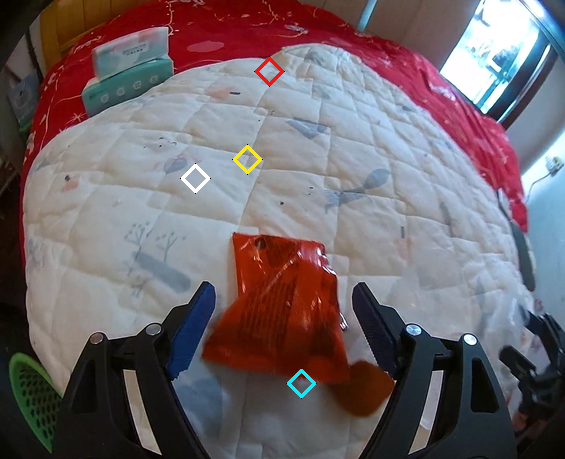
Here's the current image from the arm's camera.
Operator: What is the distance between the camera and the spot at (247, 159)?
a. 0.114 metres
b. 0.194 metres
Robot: b. 0.194 metres
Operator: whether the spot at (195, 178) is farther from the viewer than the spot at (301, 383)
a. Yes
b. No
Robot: a. Yes
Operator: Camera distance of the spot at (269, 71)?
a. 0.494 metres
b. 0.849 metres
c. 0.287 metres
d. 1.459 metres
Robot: c. 0.287 metres
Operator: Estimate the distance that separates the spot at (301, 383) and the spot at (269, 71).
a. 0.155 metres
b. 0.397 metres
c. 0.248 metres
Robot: b. 0.397 metres
